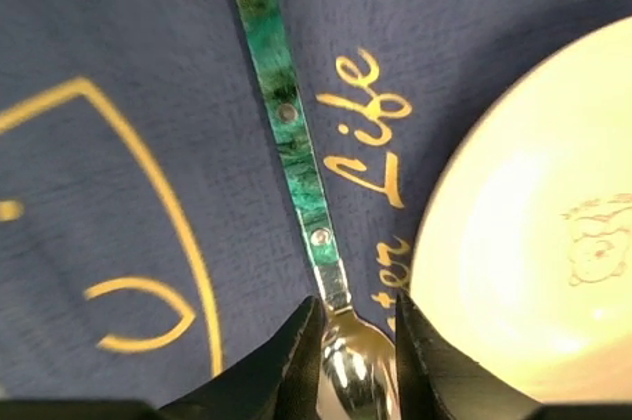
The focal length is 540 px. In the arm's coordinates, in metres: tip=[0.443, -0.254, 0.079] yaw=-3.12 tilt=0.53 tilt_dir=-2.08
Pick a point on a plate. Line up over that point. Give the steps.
Plate: at (621, 210)
Spot straight below the gripper: (314, 228)
Error right in the picture ≈ 0.137 m
Error up in the picture ≈ -0.010 m (measured in the arm's xy plane; from this camera angle, the point appears above the landing spot)
Picture right, in the arm's axes = (cos(yaw), sin(yaw)) = (cos(-3.12), sin(-3.12)) = (-1.000, -0.022)
Picture up, in the arm's axes = (-sin(yaw), cos(yaw)) = (0.022, -1.000)
Move = error right * picture right + error up * picture up = 0.137 * (-1.000, -0.022) + (-0.010) * (0.022, -1.000) = (-0.137, 0.007) m
Target = tip + move = (0.443, -0.254) + (-0.137, 0.007) = (0.306, -0.247) m
Length of the move = sqrt((-0.137)^2 + 0.007^2) = 0.137 m
Lined up already (within 0.02 m)? 0.137 >= 0.02, so no
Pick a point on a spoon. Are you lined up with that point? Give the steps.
Spoon: at (282, 113)
Spot straight below the gripper: (314, 228)
Error right in the picture ≈ -0.009 m
Error up in the picture ≈ 0.042 m
Picture right, in the arm's axes = (cos(yaw), sin(yaw)) = (cos(-3.12), sin(-3.12)) = (-1.000, -0.022)
Picture up, in the arm's axes = (-sin(yaw), cos(yaw)) = (0.022, -1.000)
Move = error right * picture right + error up * picture up = -0.009 * (-1.000, -0.022) + 0.042 * (0.022, -1.000) = (0.010, -0.042) m
Target = tip + move = (0.443, -0.254) + (0.010, -0.042) = (0.453, -0.296) m
Length of the move = sqrt(0.010^2 + (-0.042)^2) = 0.043 m
Lined up (within 0.02 m)? 0.043 >= 0.02, so no
